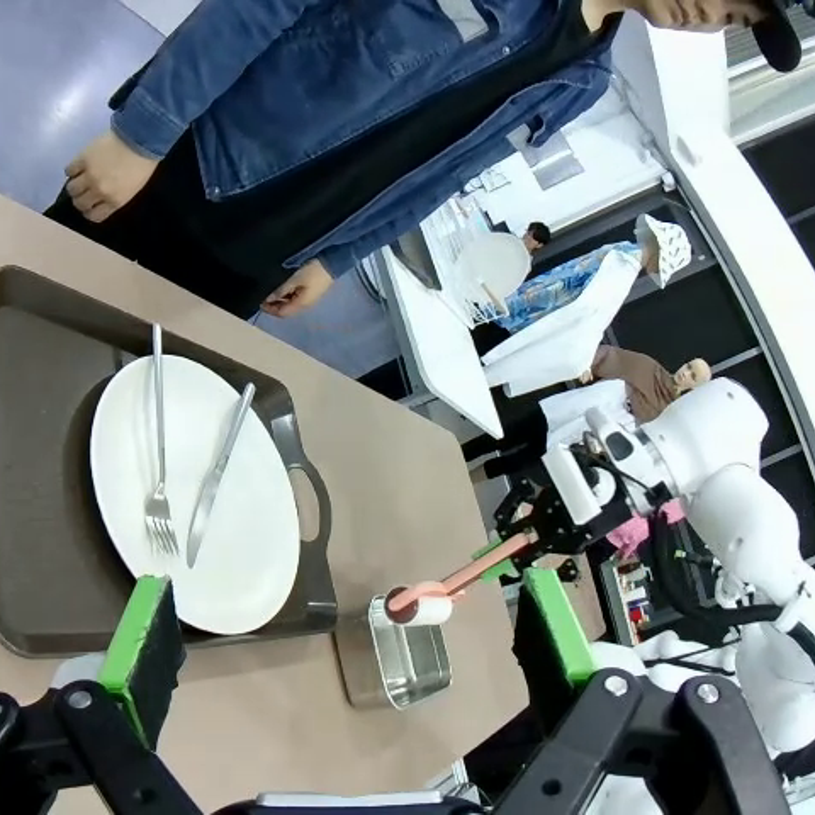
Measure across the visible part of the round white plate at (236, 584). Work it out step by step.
Real span ≈ 25.0 cm
Edge pixels: (130, 365), (260, 625)
Apparent span = √((260 − 130)² + (625 − 365)²) = 291 px
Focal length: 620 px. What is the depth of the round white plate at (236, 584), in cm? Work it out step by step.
Distance from the camera = focal length × real span ÷ apparent span = 620 × 25.0 ÷ 291 = 53.3 cm
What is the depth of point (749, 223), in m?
3.523
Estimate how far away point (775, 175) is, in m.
3.432
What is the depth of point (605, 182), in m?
4.157
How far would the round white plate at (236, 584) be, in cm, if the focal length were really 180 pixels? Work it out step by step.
Distance from the camera = focal length × real span ÷ apparent span = 180 × 25.0 ÷ 291 = 15.5 cm
